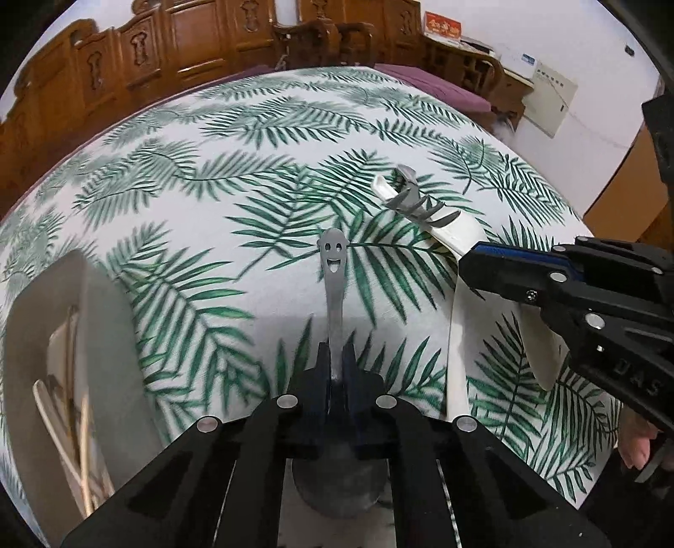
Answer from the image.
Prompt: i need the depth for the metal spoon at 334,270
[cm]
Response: ~15.4 cm

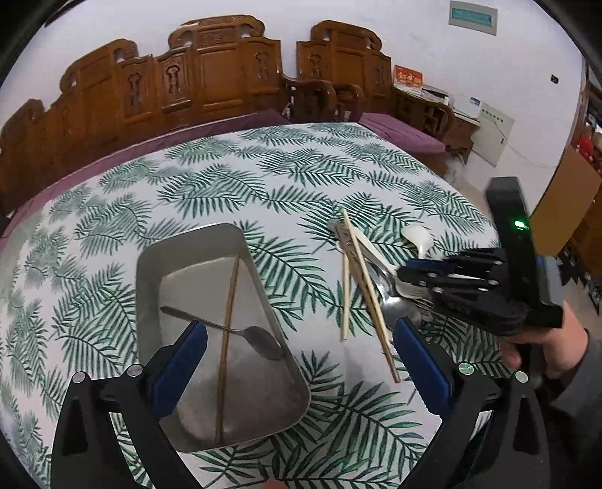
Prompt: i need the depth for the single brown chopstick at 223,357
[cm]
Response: ~19.7 cm

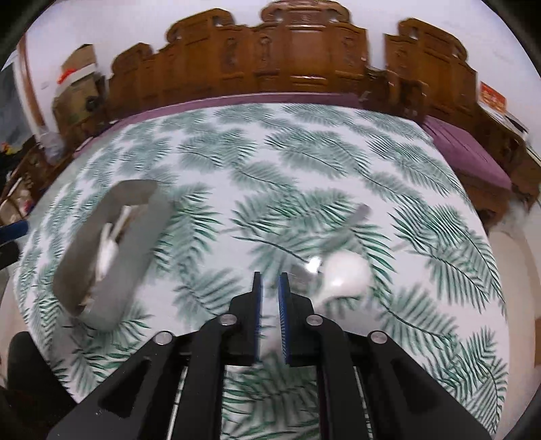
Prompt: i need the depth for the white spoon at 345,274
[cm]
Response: ~18.3 cm

